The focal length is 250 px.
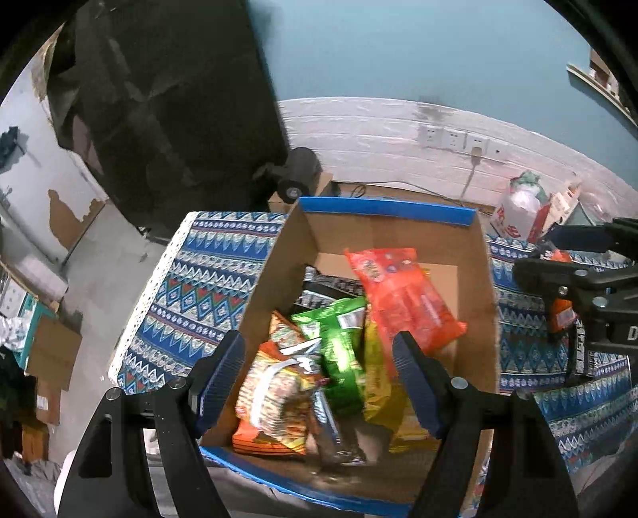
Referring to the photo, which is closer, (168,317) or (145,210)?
(168,317)

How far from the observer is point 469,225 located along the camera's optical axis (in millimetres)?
246

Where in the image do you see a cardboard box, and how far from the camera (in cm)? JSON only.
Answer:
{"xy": [471, 255], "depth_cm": 25.0}

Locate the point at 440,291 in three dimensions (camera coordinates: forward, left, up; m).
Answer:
(0.306, -0.168, -0.031)

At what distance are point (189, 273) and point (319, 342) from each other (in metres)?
0.30

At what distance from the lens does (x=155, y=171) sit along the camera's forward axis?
48.3cm

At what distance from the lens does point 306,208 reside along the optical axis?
0.31 metres

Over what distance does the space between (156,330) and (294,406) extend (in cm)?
30.9

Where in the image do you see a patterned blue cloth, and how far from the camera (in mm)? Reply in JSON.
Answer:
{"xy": [199, 287], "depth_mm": 396}

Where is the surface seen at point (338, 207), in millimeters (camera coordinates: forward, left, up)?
(296, -26, 77)

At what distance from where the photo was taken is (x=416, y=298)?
8.93 inches

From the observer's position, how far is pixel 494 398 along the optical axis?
61 millimetres

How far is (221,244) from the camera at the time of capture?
439 millimetres

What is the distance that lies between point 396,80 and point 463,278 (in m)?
0.66

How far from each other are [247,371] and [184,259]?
305mm

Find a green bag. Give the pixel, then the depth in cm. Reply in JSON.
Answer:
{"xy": [343, 343], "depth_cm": 23.1}

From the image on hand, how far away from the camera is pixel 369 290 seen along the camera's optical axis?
0.25 metres

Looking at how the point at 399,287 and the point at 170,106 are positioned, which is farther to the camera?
the point at 170,106

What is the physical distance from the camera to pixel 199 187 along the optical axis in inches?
22.01

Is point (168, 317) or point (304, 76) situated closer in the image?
point (168, 317)
